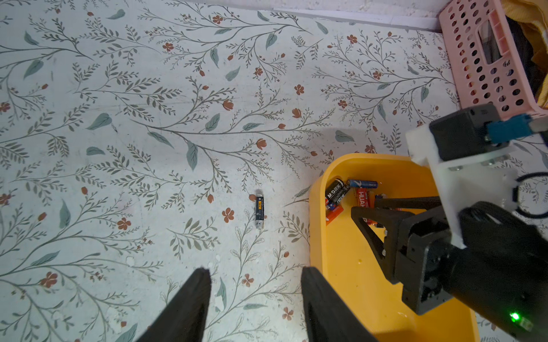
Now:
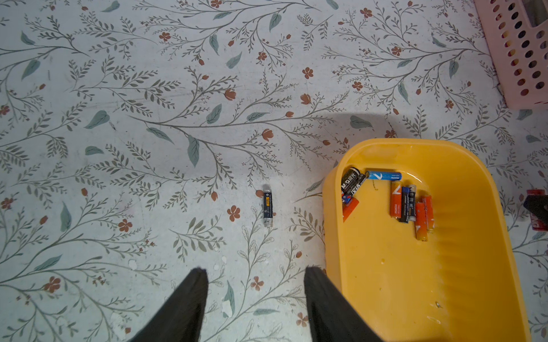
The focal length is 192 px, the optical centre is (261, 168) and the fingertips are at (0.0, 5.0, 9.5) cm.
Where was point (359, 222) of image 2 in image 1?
[341, 226]
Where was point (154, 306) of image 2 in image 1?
[150, 301]
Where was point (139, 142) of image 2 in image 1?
[140, 145]
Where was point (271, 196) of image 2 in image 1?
[263, 200]
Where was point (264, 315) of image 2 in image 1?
[253, 310]
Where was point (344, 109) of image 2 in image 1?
[330, 124]
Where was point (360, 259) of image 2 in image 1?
[340, 259]
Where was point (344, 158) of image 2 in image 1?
[329, 168]
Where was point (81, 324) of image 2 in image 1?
[77, 318]
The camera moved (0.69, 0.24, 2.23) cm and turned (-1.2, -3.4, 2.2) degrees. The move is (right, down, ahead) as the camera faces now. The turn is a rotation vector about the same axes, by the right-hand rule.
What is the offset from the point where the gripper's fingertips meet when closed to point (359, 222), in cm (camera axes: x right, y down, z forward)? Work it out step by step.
In image 1: (341, 226)
Lens distortion: small
Without the rotation = (341, 226) rotated by (1.2, 3.4, -2.2) degrees = (356, 220)
Disparity in x = 356 − 359 = -3 px, too small to triangulate
Depth by eye ≈ 23.2 cm
Right of the camera ≈ 11.9 cm
Down from the camera ≈ 6.1 cm
From the fingertips = (right, down, depth) − fingertips = (11.9, 6.1, 23.2) − (0.0, 5.0, 9.5) = (11.9, 1.1, 13.7) cm
Between the fingers? no
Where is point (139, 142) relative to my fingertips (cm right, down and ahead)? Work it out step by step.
In image 1: (140, 145)
Lens distortion: small
Without the rotation = (140, 145) rotated by (1.2, 3.4, -2.2) degrees = (154, 146)
Disparity in x = 154 − 139 = 15 px
Pixels from centre = 154 − 261 = -107 px
Depth = (focal length × move right − pixels from centre × move ahead) ÷ disparity = (192 × 0.69 − (-107) × 2.23) ÷ 15 = (132.48 − (-238.61)) ÷ 15 = 371.09 ÷ 15 = 24.7 cm
Right of the camera ≈ -15.6 cm
Down from the camera ≈ -3.2 cm
From the fingertips = (right, down, depth) − fingertips = (-15.6, -3.2, 24.7) − (0.0, 5.0, 9.5) = (-15.6, -8.2, 15.2) cm
Between the fingers? no
